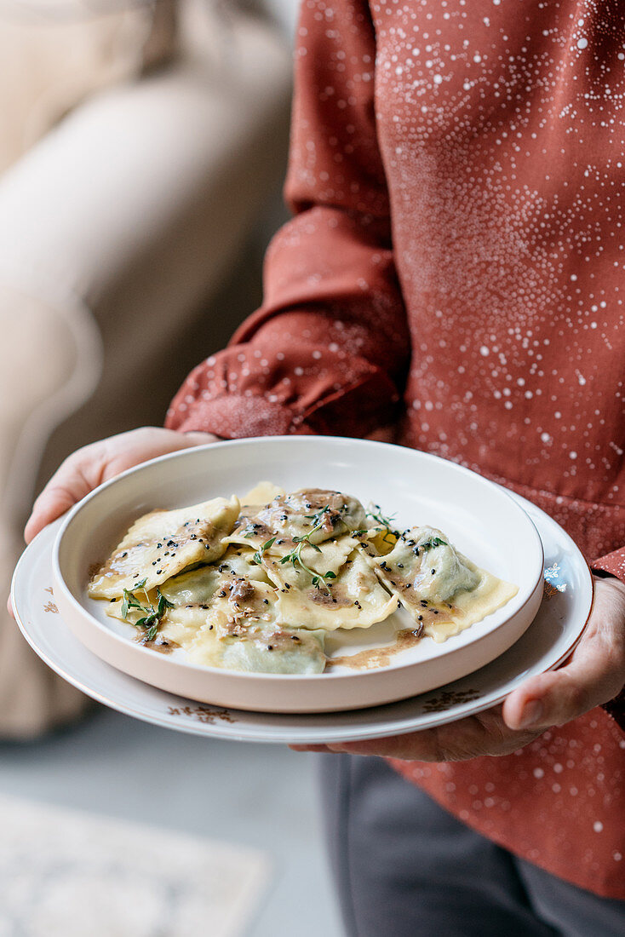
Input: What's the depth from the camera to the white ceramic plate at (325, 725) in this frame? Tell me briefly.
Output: The depth is 523 millimetres.
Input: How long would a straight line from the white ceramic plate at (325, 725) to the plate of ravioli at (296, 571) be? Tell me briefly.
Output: Around 114 millimetres.
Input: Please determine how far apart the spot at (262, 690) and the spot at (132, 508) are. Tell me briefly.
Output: 176 millimetres or so.
